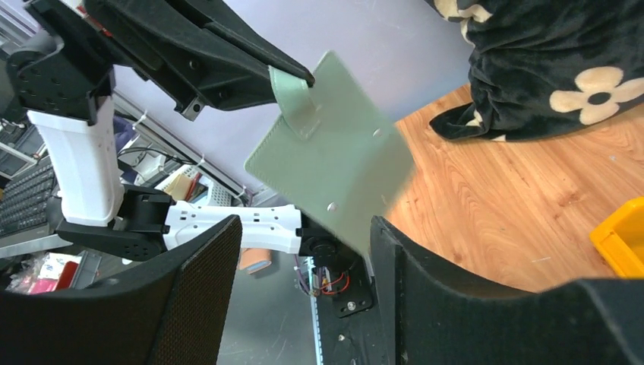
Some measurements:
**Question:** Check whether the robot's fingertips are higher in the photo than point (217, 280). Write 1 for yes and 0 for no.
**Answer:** 1.

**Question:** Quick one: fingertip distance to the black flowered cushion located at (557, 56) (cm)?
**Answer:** Approximately 44.6 cm.

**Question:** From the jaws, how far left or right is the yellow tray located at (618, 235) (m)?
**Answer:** Right by 0.345 m.

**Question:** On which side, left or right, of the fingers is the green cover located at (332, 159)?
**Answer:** Right.

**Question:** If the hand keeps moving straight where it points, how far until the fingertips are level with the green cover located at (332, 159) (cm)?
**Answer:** Approximately 7.4 cm.

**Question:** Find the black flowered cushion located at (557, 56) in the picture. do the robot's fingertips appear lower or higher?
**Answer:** Lower.

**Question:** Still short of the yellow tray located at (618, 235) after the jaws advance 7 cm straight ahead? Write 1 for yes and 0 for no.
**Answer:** 1

